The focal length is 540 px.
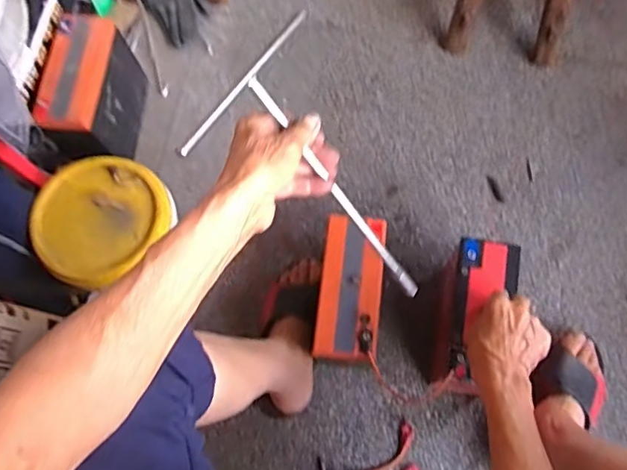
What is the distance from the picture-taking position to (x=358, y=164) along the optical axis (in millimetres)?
914

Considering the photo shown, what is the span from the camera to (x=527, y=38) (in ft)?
3.152

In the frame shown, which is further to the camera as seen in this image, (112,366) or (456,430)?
(456,430)

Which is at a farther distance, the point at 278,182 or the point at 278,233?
the point at 278,233

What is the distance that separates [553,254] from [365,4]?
571 millimetres

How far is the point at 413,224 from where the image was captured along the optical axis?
2.873 feet

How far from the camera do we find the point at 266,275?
2.892 ft

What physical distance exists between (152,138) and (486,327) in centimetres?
65.9

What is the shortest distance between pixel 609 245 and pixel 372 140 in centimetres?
42.7

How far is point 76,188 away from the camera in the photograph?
2.420 feet

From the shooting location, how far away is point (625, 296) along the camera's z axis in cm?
81.8

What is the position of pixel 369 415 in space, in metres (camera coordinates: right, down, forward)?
(0.083, 0.268, 0.801)

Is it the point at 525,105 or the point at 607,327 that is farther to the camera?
the point at 525,105

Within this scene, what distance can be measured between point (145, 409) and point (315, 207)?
56.0cm

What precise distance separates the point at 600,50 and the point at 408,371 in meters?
0.678

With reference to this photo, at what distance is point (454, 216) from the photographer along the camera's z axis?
2.869ft

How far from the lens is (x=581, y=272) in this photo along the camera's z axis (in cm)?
83.3

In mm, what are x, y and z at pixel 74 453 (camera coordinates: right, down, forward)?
(-148, 136, 348)

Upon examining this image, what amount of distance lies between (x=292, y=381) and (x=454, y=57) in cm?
63.5

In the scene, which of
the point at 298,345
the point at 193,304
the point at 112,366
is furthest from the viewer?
the point at 298,345

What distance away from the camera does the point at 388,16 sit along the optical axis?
99.6cm

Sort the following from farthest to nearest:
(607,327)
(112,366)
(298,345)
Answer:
(607,327) > (298,345) > (112,366)

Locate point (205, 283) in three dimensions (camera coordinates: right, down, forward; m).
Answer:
(-0.077, 0.035, 0.393)
